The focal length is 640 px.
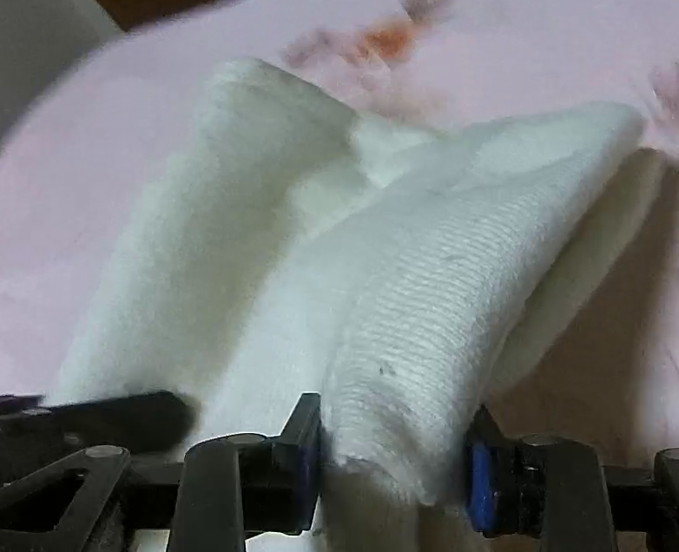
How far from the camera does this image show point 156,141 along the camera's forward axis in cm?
45.4

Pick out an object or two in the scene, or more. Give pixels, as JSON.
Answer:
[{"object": "white knit garment", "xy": [419, 281]}]

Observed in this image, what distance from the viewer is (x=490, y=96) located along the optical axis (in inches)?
11.74

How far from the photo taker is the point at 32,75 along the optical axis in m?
2.254

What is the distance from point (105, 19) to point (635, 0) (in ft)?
8.372

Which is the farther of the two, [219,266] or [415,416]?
[219,266]

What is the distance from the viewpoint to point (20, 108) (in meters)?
2.220

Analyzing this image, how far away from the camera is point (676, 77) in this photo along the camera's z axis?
0.797ft

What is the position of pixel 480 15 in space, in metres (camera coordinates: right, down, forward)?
(0.080, -0.150, 0.344)

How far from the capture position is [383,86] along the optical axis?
1.148 feet

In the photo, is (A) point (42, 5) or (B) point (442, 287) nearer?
(B) point (442, 287)

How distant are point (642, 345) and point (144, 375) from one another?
15.4cm

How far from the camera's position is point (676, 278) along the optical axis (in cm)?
19.5

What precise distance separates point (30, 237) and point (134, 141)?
114 millimetres

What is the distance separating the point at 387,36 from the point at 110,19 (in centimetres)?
239.5

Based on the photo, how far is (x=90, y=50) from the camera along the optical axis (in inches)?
98.00

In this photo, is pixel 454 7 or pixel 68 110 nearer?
pixel 454 7

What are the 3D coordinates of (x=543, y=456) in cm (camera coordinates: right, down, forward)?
(3.1, 2.8, 9.2)
